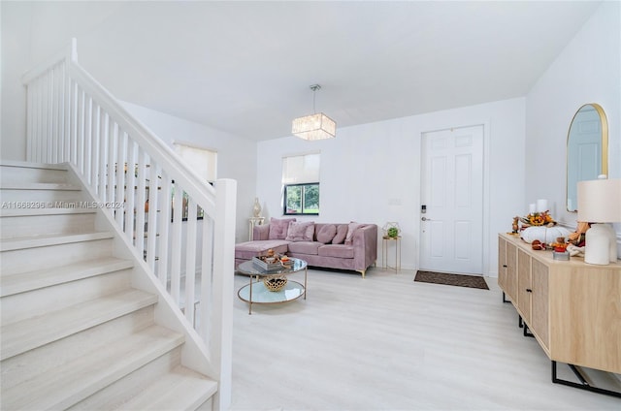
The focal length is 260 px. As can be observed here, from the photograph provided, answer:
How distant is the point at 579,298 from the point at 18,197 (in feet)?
11.2

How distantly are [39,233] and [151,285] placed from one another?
2.54 ft

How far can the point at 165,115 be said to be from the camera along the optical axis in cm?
423

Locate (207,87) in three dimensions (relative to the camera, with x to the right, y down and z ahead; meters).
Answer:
(-1.36, -1.55, 3.39)

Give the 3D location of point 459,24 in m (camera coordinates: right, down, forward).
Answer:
(1.28, -1.55, 2.22)

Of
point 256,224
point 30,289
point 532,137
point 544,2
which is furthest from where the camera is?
point 256,224

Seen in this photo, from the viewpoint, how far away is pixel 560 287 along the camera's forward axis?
1.53 meters

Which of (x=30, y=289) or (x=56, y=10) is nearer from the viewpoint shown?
(x=30, y=289)

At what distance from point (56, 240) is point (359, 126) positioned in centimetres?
460

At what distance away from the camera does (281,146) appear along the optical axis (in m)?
5.83

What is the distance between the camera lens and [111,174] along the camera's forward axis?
5.48ft

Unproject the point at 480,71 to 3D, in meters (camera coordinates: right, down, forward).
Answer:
(1.98, -1.56, 3.00)

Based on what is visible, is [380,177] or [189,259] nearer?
[189,259]

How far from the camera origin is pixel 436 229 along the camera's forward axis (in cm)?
441

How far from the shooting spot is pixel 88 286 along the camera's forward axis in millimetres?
1342

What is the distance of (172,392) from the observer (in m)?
1.16

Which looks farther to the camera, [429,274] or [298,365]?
[429,274]

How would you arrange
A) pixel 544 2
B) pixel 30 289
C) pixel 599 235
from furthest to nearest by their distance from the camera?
pixel 544 2 → pixel 599 235 → pixel 30 289

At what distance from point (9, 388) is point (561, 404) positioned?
2555mm

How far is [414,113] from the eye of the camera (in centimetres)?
439

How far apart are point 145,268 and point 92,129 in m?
1.10

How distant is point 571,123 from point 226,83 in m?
3.69

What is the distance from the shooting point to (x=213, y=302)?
1.27 metres
